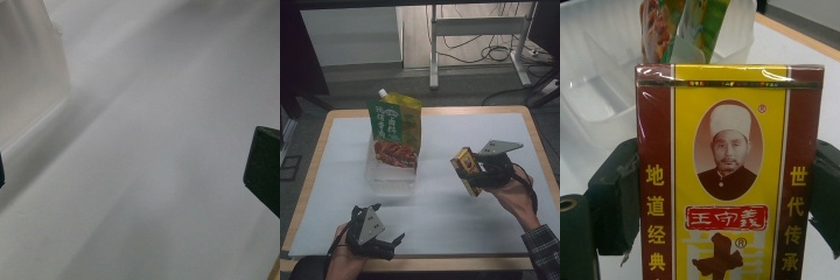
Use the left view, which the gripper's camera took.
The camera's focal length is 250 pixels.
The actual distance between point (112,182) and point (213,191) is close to 6.0 centimetres.
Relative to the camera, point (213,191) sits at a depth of 15.2 centimetres.
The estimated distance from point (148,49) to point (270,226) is 17.1 centimetres.
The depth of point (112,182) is 15.9 centimetres.
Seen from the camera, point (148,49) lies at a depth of 23.6 centimetres.
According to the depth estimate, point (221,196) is 15.0 centimetres from the camera.
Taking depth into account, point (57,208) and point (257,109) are 15.0 centimetres apart.
